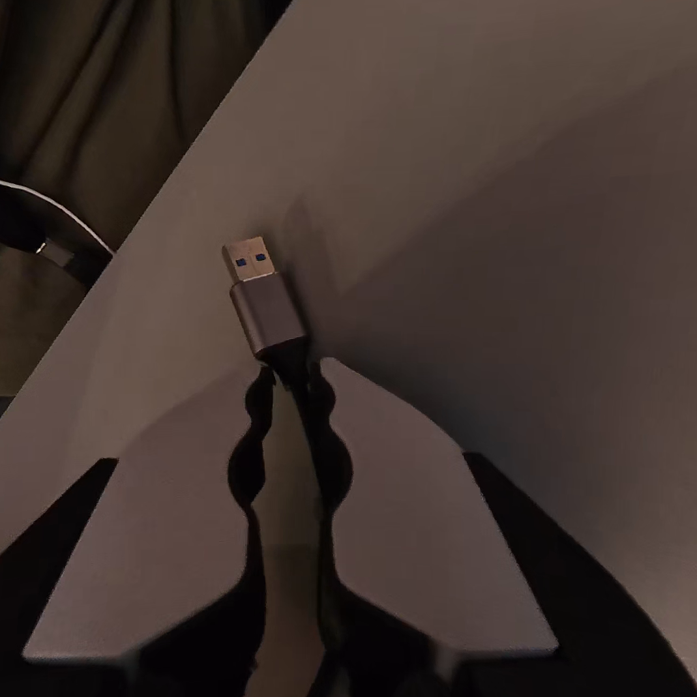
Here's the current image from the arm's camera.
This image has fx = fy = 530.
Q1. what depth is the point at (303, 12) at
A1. 17.3 cm

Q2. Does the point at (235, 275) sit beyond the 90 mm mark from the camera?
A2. Yes

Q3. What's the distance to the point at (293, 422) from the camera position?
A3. 14.8 cm

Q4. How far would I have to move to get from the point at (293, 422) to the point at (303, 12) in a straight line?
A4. 12.6 cm

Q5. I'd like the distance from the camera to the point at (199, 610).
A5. 6.4 cm

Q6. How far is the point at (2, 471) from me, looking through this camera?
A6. 18.0 cm

